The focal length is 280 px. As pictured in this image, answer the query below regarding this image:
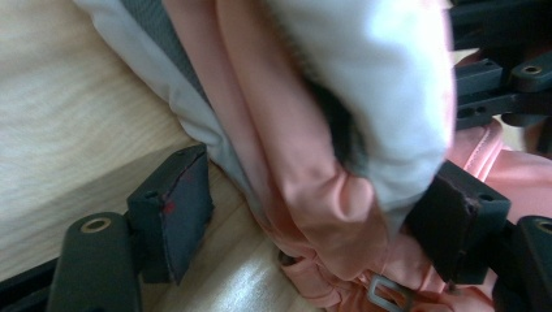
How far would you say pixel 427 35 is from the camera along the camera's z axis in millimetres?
58

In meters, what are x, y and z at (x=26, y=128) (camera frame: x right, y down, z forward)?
(-0.074, -0.008, 0.083)

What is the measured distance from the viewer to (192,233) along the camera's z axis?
7.7 cm

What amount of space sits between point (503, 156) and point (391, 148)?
65 millimetres

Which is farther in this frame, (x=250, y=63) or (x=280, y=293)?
(x=280, y=293)

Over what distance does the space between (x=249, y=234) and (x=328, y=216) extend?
4.5 cm

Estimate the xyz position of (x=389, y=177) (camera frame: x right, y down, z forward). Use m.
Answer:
(0.029, 0.006, 0.072)

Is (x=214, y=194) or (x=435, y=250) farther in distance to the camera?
(x=214, y=194)

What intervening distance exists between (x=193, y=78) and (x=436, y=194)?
2.93 inches

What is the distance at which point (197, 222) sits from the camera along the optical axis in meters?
0.081

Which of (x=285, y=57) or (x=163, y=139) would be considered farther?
(x=163, y=139)

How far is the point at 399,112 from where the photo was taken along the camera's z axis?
6.3cm

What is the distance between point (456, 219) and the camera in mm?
68

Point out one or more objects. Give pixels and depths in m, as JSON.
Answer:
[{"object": "pink glove", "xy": [313, 161], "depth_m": 0.072}]

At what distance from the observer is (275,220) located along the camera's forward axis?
88mm

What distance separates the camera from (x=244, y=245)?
108 mm

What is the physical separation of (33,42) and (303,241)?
10.8cm

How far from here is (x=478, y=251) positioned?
67 millimetres
